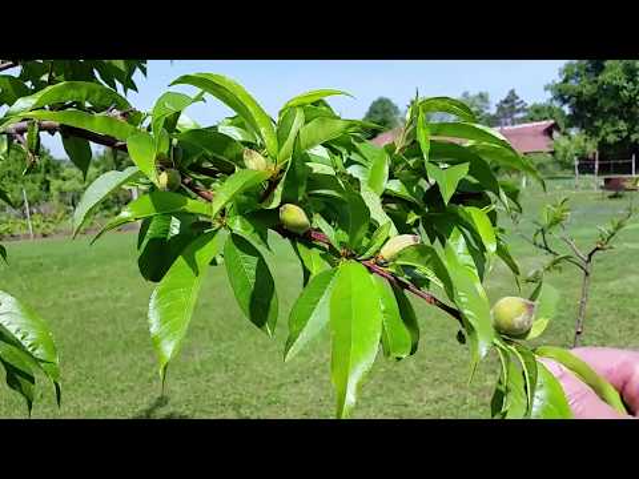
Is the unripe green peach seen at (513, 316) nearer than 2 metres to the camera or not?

Yes.

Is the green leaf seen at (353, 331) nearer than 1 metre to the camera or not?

Yes.

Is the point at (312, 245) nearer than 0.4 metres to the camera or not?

No.

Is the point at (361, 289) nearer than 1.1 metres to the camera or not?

Yes.

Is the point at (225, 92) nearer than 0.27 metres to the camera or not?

No.

